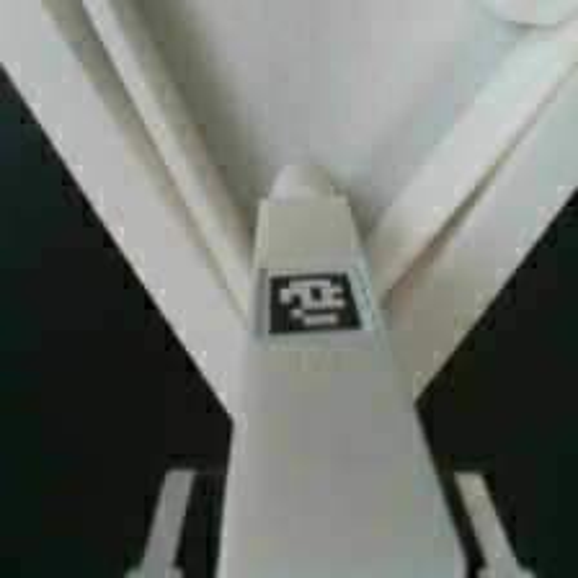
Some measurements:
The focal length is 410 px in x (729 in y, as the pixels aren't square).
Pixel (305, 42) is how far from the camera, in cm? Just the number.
16.3
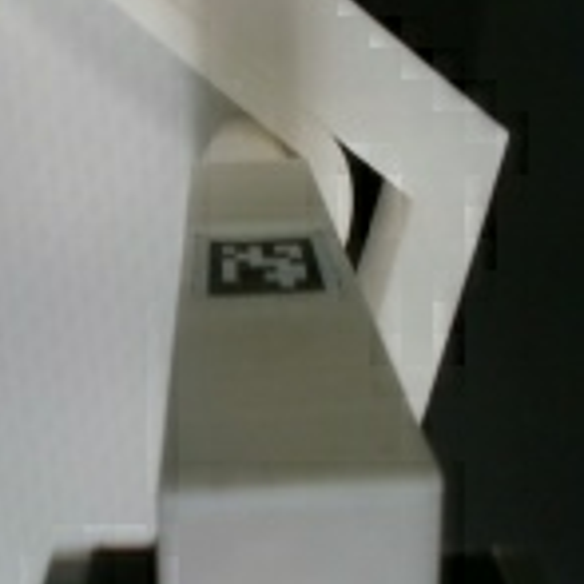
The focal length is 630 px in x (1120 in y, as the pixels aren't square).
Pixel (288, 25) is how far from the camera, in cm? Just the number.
16.8
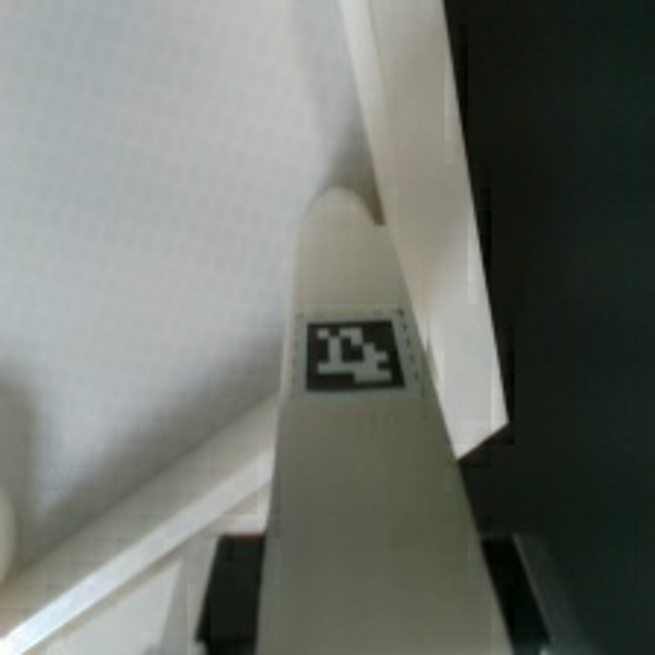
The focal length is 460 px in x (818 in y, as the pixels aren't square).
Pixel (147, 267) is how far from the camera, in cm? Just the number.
17.9
